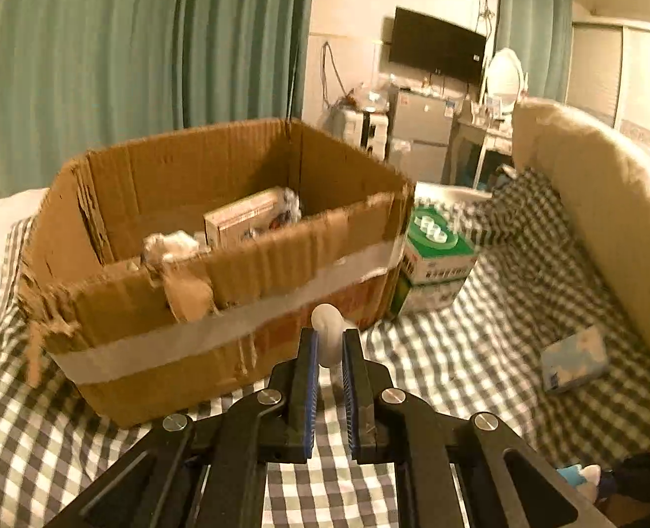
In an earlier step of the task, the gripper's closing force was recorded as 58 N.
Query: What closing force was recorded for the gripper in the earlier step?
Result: The recorded closing force of the gripper was 58 N.
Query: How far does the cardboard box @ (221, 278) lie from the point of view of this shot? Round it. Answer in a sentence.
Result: The range from the camera to the cardboard box @ (221, 278) is 13 cm.
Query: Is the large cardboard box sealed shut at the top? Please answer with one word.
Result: No
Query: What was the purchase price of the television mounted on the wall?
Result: The purchase price of the television cannot be determined from the photo.
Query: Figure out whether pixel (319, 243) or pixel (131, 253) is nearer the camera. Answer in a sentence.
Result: Between pixel (319, 243) and pixel (131, 253), the nearer to the camera turns out to be pixel (319, 243).
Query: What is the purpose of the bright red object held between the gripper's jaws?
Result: The object held between the gripper's jaws is white rather than bright red, and its purpose is not evident from the photo.
